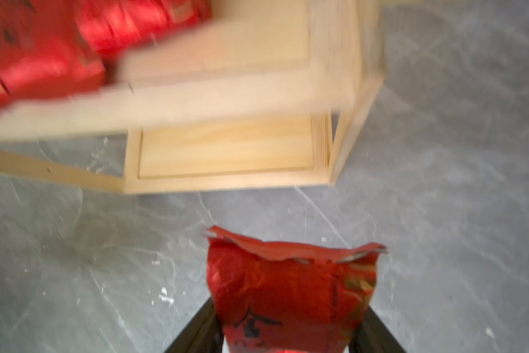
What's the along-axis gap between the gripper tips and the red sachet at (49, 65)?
~2.5 in.

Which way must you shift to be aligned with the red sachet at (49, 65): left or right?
Left.

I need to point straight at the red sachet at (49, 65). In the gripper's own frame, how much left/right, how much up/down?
Left 4.8 in, up 3.4 in.

